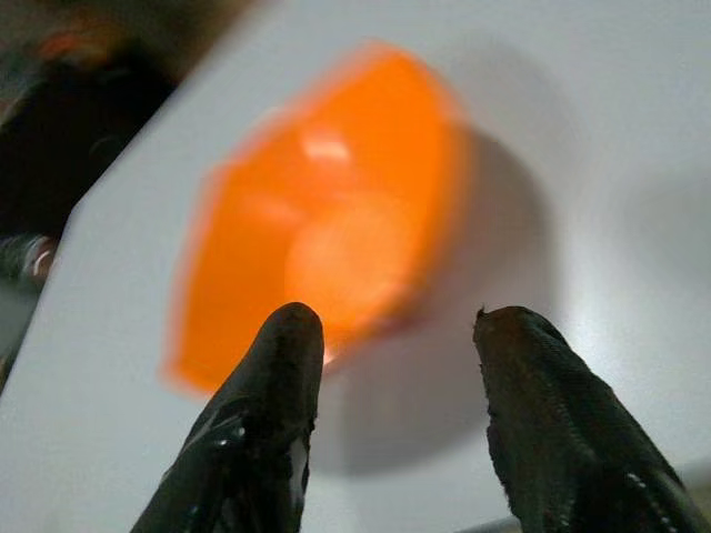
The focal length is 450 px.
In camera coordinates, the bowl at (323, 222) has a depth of 0.29 m.
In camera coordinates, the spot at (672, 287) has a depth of 0.16 m.
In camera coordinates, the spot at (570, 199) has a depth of 0.20 m.
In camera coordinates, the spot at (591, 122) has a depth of 0.21 m.
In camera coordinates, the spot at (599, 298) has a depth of 0.18 m.
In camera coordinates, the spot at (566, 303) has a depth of 0.18 m.
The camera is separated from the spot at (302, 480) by 0.07 m.
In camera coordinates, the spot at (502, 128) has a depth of 0.24 m.
